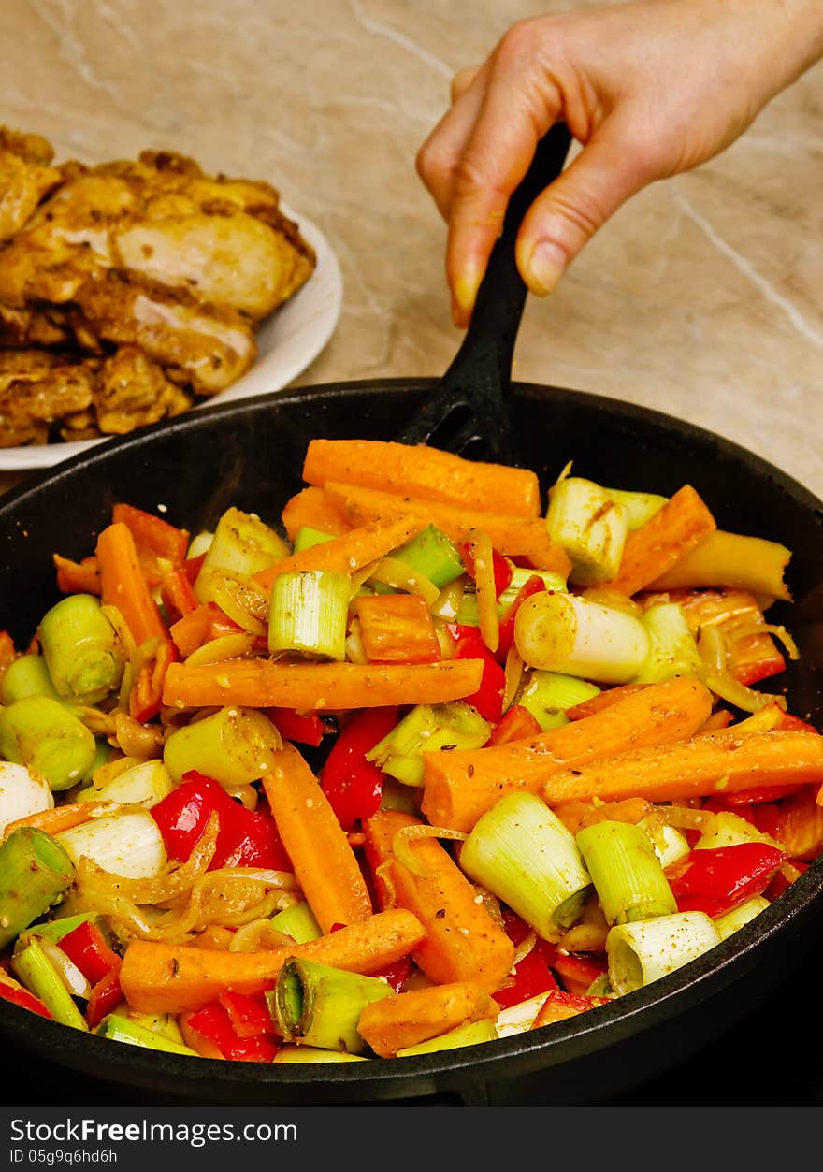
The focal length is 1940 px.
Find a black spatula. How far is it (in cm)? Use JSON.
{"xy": [488, 337], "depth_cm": 66.4}
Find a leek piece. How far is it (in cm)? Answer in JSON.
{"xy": [527, 862], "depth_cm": 53.4}
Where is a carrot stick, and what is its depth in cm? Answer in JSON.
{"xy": [318, 685], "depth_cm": 55.6}
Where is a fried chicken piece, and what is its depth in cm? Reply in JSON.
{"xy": [167, 328], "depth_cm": 75.3}
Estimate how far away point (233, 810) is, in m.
0.567
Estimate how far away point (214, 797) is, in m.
0.564
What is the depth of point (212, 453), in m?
0.667
